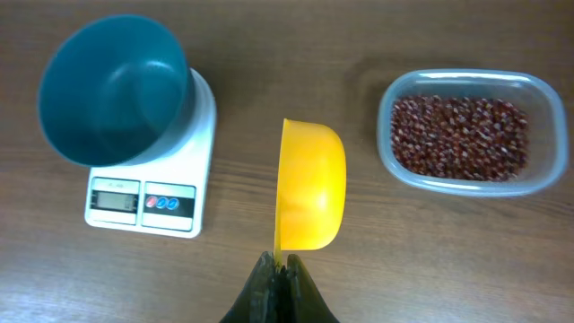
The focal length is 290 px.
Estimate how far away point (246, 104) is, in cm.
39.0
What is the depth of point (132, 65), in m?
0.366
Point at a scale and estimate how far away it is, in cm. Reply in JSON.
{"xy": [146, 196], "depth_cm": 35.9}
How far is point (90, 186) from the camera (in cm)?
37.1
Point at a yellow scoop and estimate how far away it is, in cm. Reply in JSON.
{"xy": [311, 182], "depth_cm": 10.2}
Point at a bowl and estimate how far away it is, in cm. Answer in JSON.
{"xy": [517, 88], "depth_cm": 28.4}
